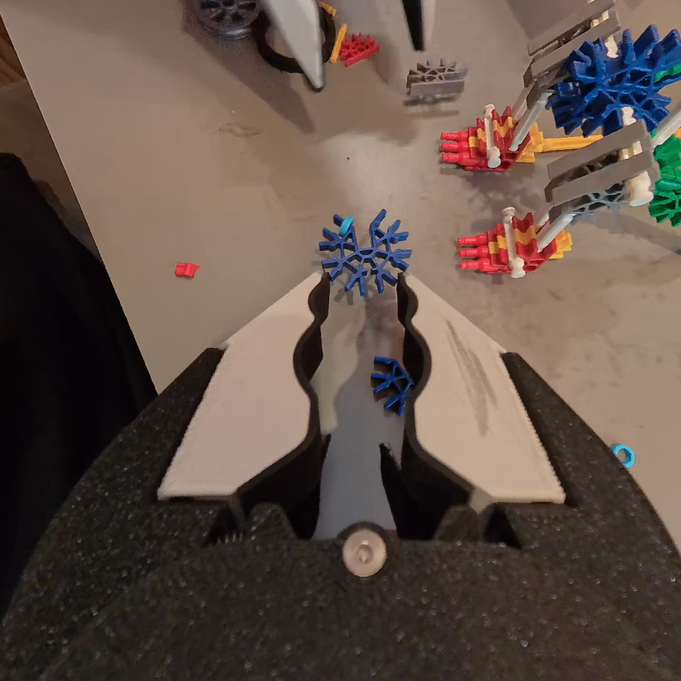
foreground pick, pixel [672, 308] vs pixel [358, 42]: Pixel [672, 308]
pixel [402, 629] distance from viewpoint: 47 millimetres
distance from camera to pixel [453, 177]: 184 millimetres
pixel [402, 629] ↔ pixel [358, 42] distance: 250 millimetres
distance camera to pixel [22, 150]: 299 millimetres
